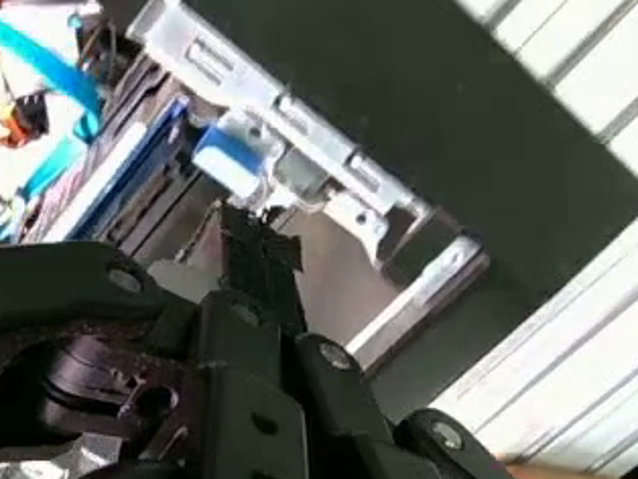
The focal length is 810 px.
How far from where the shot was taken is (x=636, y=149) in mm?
395

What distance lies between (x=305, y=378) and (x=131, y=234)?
0.325ft

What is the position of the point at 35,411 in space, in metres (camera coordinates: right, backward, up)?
(-0.038, -0.103, -0.023)

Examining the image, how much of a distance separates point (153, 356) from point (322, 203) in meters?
0.105

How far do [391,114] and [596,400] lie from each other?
0.323m

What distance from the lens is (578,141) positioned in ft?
0.641

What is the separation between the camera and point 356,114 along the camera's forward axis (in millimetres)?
184

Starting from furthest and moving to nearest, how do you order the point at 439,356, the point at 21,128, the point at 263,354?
the point at 21,128 → the point at 439,356 → the point at 263,354

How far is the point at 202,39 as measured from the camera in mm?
176

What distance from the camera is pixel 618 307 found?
431 mm

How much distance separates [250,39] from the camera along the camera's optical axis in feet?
0.571

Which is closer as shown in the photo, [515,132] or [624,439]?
[515,132]

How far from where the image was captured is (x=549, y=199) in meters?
0.201

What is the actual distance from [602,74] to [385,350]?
0.215 metres

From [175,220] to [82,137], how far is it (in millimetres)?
76

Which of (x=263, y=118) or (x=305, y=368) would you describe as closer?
(x=305, y=368)

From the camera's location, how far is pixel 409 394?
218mm

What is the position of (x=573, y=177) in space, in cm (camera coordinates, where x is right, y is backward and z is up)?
(5.8, -19.9, 1.4)

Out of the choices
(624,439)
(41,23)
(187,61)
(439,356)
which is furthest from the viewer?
(624,439)

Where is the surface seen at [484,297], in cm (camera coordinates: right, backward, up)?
(4.1, -20.9, -1.5)

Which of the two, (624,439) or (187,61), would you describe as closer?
(187,61)

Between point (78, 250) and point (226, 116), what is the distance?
0.295 ft

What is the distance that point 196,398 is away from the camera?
0.094m
